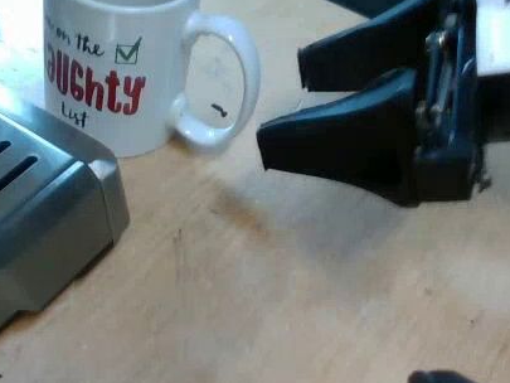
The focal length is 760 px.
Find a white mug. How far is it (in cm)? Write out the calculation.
Position in the image: (125, 22)
Edge pixels: (44, 52), (256, 52)
Apparent size = 256 - 44 = 212 px
True size ≈ 10.9 cm
Depth = focal length × true size / apparent size = 760 × 10.9 / 212 = 39.1 cm
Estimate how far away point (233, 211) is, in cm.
41.6
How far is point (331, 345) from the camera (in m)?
0.36
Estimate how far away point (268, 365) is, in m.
0.35
